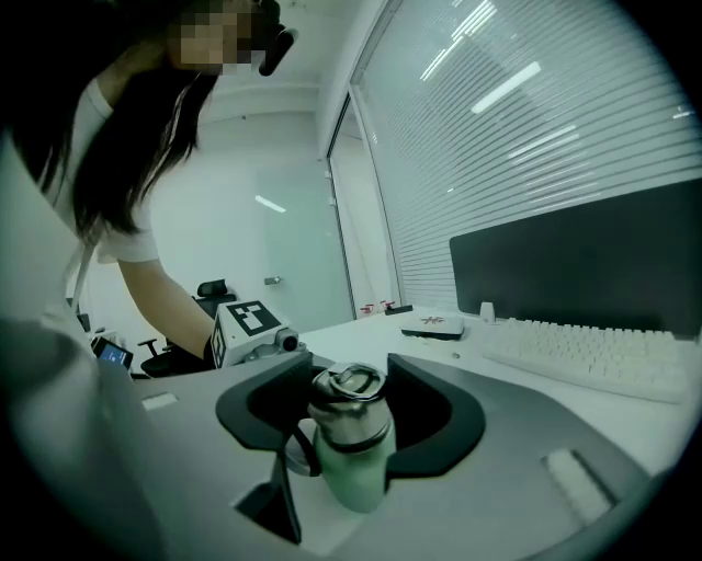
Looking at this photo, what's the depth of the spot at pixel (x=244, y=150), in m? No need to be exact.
~1.46 metres
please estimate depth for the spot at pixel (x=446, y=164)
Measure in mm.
~438 millimetres
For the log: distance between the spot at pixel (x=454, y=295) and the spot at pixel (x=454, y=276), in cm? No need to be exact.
~7 centimetres
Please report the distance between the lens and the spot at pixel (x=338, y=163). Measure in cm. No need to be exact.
~167 centimetres
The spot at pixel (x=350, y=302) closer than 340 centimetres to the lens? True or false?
True
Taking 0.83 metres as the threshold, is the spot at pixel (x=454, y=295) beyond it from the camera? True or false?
False
